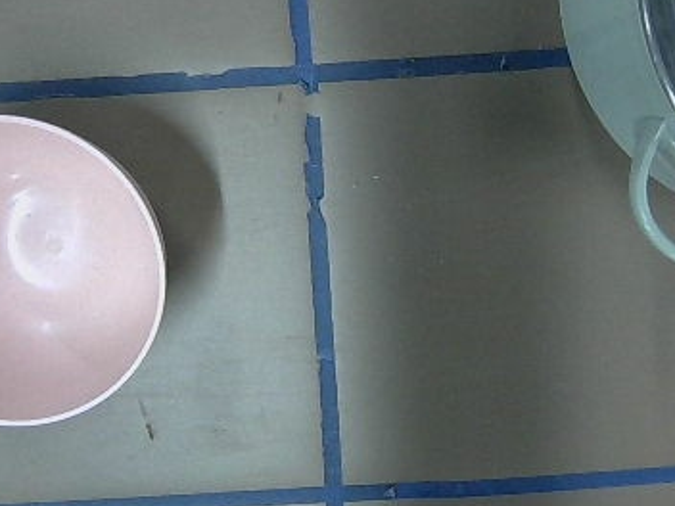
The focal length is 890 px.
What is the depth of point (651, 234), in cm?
35.6
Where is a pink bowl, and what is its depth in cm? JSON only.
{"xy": [6, 267], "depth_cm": 47.4}
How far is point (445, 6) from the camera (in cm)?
46.0
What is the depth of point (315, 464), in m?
0.505
